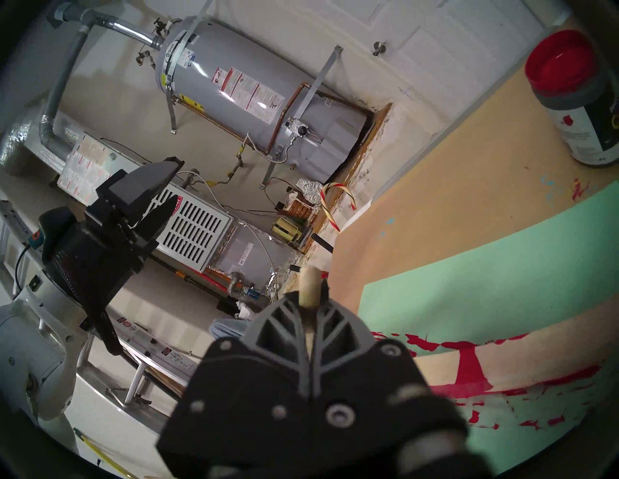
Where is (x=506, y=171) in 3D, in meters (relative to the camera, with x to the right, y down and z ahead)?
(0.192, -0.061, 0.198)

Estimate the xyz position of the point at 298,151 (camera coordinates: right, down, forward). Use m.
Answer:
(-0.053, -0.554, 1.561)

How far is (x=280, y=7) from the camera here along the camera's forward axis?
113.8cm

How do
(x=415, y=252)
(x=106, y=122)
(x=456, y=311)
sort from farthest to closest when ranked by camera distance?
(x=106, y=122), (x=415, y=252), (x=456, y=311)

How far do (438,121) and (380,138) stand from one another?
15.90 inches

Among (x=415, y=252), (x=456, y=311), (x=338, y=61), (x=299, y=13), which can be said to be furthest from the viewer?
(x=338, y=61)

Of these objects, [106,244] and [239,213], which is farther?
[239,213]

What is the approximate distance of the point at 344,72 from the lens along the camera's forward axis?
4.745ft

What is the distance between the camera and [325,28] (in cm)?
116.7

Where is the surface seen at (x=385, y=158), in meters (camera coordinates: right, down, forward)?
(0.494, -0.473, 1.441)

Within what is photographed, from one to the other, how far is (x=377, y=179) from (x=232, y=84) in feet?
3.560

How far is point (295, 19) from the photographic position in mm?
1191

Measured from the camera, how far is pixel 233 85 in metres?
1.374

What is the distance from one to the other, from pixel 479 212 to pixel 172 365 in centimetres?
118.2

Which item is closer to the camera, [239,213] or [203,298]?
[203,298]

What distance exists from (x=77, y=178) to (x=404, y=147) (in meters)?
1.976

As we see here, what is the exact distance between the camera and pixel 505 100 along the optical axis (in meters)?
0.234

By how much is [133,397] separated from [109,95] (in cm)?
233.9

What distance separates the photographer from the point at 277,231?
5.150 ft

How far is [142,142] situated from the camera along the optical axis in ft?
5.974

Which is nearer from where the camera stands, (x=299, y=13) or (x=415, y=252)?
(x=415, y=252)

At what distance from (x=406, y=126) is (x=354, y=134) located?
0.358m

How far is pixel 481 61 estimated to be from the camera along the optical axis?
87.3cm
